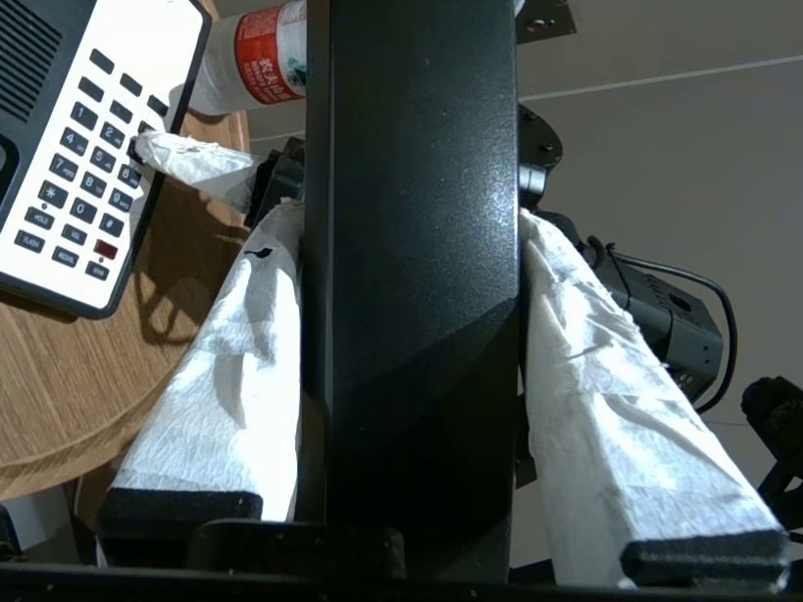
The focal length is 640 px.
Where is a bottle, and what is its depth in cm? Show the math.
Pixel: (251, 75)
Edges: (240, 14), (258, 106)
Span in pixels = √((258 - 240)² + (106 - 14)²) = 94 px
True span ≈ 6.0 cm
Distance from the camera = focal length × true span / span in pixels = 640 × 6.0 / 94 = 40.9 cm
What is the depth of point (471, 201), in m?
0.096
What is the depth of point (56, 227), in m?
0.326
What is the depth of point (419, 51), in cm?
9.7
